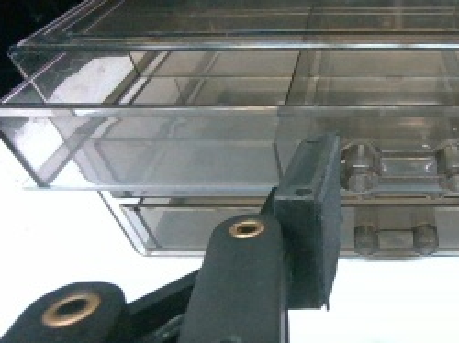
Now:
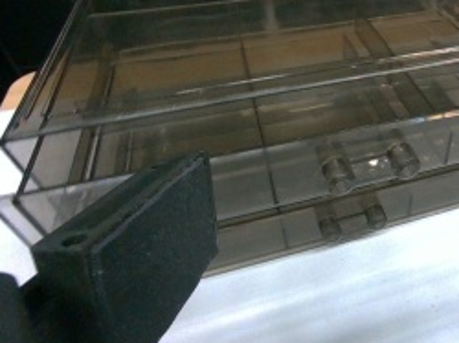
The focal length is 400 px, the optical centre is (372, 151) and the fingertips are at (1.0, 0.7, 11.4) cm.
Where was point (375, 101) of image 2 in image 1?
[453, 95]
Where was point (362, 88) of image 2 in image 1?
[441, 78]
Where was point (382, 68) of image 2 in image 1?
out of view
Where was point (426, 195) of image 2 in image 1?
out of view
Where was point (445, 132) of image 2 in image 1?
out of view
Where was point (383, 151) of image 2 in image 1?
[432, 148]
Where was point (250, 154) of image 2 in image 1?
[259, 111]
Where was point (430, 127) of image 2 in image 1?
out of view
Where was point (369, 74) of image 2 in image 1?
[444, 45]
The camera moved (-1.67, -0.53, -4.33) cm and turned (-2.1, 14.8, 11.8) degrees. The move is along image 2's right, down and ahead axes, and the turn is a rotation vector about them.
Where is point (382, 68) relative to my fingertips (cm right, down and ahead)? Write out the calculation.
Same point in image 1: out of view, so can't triangulate
Depth ≈ 16.6 cm
Right of the camera = (x − centre x) × depth / focal length = (382 − 372) × 16.6 / 400 = 0.4 cm
Down from the camera = (y − centre y) × depth / focal length = (68 − 151) × 16.6 / 400 = -3.4 cm
From the fingertips = (right, down, depth) − fingertips = (0.4, -3.4, 16.6) − (1.0, 0.7, 11.4) = (-0.6, -4.1, 5.2) cm
Is that point where the fingertips would close? no
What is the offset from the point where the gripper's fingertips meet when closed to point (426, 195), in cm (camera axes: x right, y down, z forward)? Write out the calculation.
Same point in image 1: out of view, so can't triangulate
Depth ≈ 22.6 cm
Right of the camera = (x − centre x) × depth / focal length = (426 − 372) × 22.6 / 400 = 3.1 cm
Down from the camera = (y − centre y) × depth / focal length = (195 − 151) × 22.6 / 400 = 2.5 cm
From the fingertips = (right, down, depth) − fingertips = (3.1, 2.5, 22.6) − (1.0, 0.7, 11.4) = (2.1, 1.8, 11.2) cm
Is that point where the fingertips would close? no
